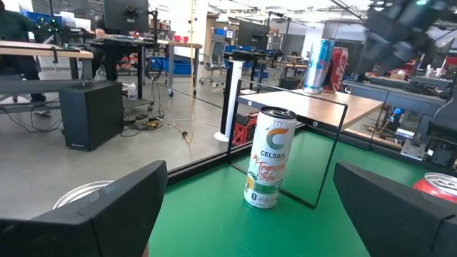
### Is the claw left of the white can located at (276,120)? Format: JSON
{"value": true}

### Is the red Coca-Cola can located at (437,184) left of the claw? Format: JSON
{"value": false}

### If someone slid the red Coca-Cola can located at (437,184) over to the white can located at (276,120), would it travel up or down in the frame? Format: JSON
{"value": "up"}

### Assess: does a 10 centimeters forward motion of the gripper leave the fingertips short of the white can located at (276,120)? Format: JSON
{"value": true}

